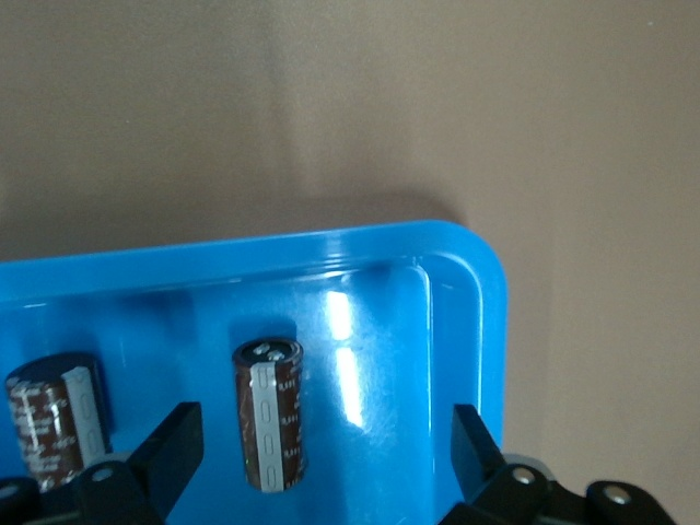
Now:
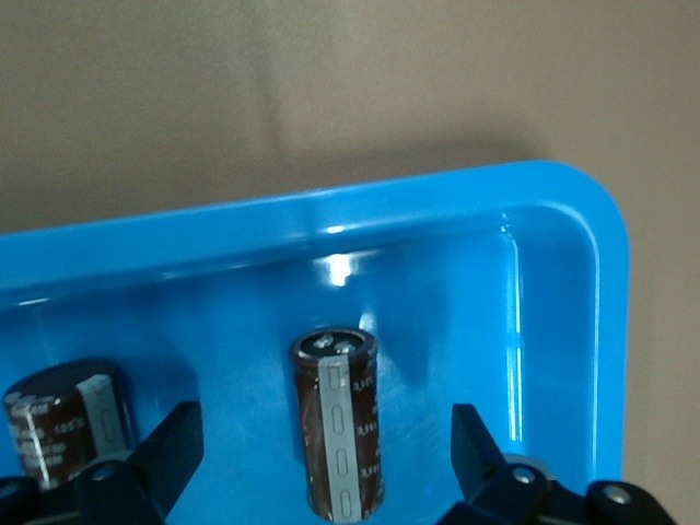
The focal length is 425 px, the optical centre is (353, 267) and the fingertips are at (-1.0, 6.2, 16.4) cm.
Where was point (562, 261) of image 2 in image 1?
[460, 297]
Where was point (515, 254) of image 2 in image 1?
[428, 285]
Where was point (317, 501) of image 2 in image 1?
[250, 473]
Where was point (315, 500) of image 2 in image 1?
[249, 472]
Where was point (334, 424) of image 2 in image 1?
[262, 415]
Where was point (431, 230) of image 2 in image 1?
[356, 265]
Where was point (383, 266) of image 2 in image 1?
[317, 290]
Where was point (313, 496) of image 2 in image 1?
[247, 469]
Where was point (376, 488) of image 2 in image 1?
[298, 466]
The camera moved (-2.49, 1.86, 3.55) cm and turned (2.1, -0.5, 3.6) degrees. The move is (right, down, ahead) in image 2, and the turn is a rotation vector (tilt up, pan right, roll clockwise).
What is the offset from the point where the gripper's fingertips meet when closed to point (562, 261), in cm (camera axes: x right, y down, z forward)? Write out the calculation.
Match in image 1: (460, 297)
Lens distortion: small
With the camera's turn undone = (460, 297) rotated by (-2.1, 0.5, -3.6) degrees = (466, 306)
Disparity in x = 466 − 562 = -96 px
Pixels from centre = 466 − 353 = 113 px
Depth = (focal length × move right − pixels from centre × move ahead) / disparity = (425 × (-2.49) − 113 × 3.55) / (-96) = (-1058.25 − 401.15) / (-96) = -1459.4 / (-96) = 15.2 cm
Right of the camera = (x − centre x) × depth / focal length = (562 − 353) × 15.2 / 425 = 7.5 cm
Down from the camera = (y − centre y) × depth / focal length = (261 − 267) × 15.2 / 425 = -0.2 cm
Offset = (right, down, depth) − fingertips = (7.5, -0.2, 15.2) − (-1.0, 6.2, 16.4) = (8.5, -6.4, -1.2) cm
Is that point where the fingertips would close? no
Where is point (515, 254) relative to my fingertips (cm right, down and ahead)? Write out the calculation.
Match in image 1: (428, 285)
Lens distortion: small
With the camera's turn undone = (428, 285) rotated by (-2.1, 0.5, -3.6) degrees = (433, 296)
Disparity in x = 433 − 515 = -82 px
Pixels from centre = 433 − 353 = 80 px
Depth = (focal length × move right − pixels from centre × move ahead) / disparity = (425 × (-2.49) − 80 × 3.55) / (-82) = (-1058.25 − 284) / (-82) = -1342.25 / (-82) = 16.4 cm
Right of the camera = (x − centre x) × depth / focal length = (515 − 353) × 16.4 / 425 = 6.3 cm
Down from the camera = (y − centre y) × depth / focal length = (254 − 267) × 16.4 / 425 = -0.5 cm
Offset = (right, down, depth) − fingertips = (6.3, -0.5, 16.4) − (-1.0, 6.2, 16.4) = (7.3, -6.7, 0.0) cm
Is that point where the fingertips would close? no
